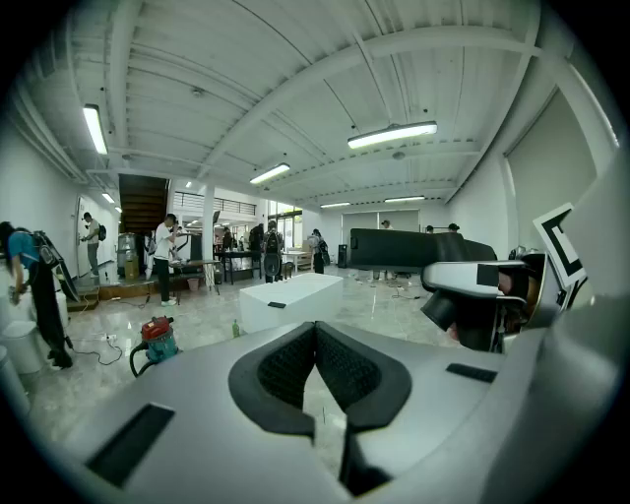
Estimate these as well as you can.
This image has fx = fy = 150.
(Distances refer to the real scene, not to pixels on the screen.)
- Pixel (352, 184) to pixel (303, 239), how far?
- They're about 269.2cm apart.
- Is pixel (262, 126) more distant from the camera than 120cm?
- yes
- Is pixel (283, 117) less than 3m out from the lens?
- yes
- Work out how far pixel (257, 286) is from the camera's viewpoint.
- 192.9cm from the camera.
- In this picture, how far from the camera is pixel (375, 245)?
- About 16.1cm.
